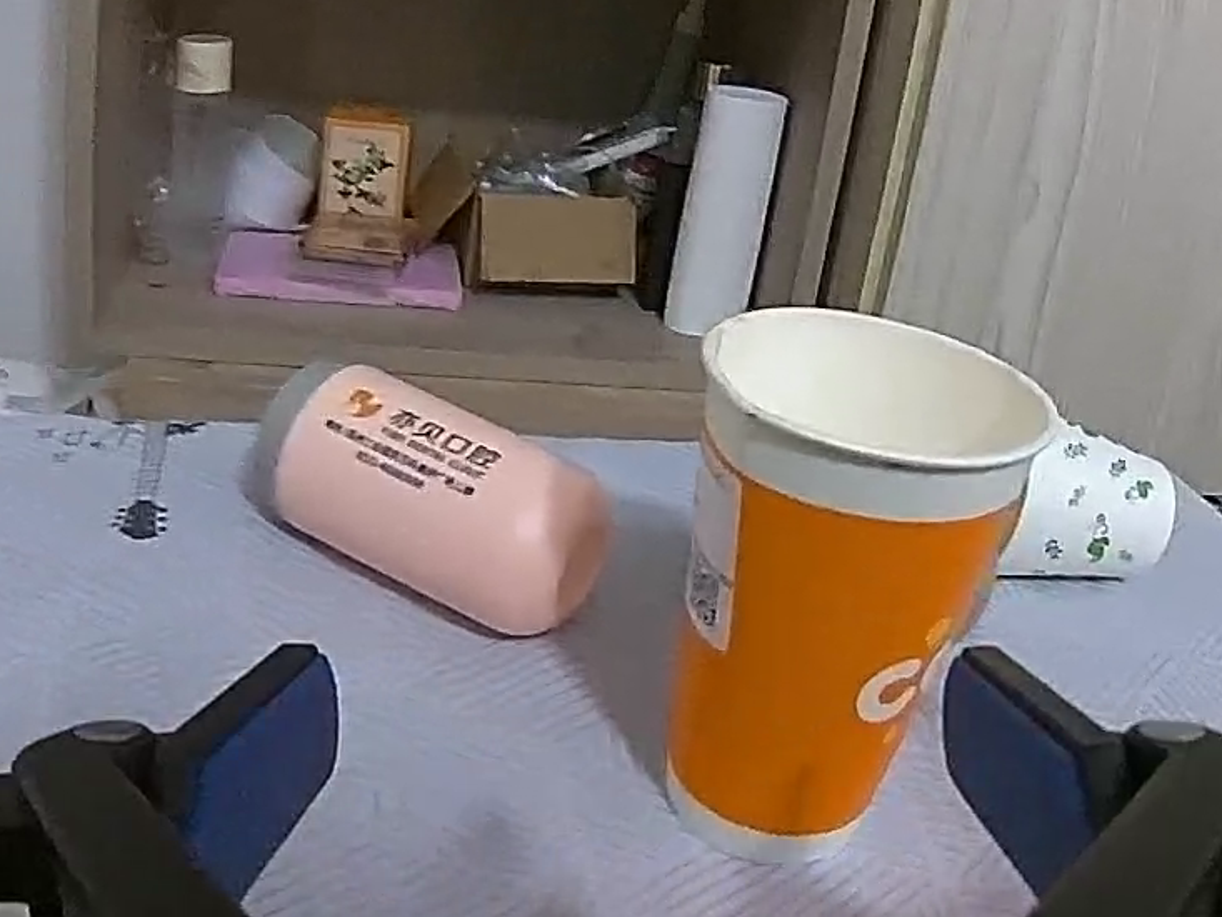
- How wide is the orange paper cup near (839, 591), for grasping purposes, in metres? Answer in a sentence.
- The physical width of the orange paper cup near (839, 591) comes out to 0.074 m.
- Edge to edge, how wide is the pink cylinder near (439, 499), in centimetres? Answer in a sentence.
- From the image, the width of the pink cylinder near (439, 499) is estimated at 6.3 cm.
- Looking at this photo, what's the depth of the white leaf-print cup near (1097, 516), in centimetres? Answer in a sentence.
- The white leaf-print cup near (1097, 516) is at a depth of 45.9 cm.
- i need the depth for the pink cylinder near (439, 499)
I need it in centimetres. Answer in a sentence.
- Along the camera's viewing axis, the pink cylinder near (439, 499) is 38.2 cm out.
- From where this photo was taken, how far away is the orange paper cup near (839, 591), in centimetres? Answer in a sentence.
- The distance between the lens and the orange paper cup near (839, 591) is 27.7 cm.
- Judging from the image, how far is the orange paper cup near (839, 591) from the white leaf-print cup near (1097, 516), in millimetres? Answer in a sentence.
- As the crow flies, the orange paper cup near (839, 591) to the white leaf-print cup near (1097, 516) is 227 mm.
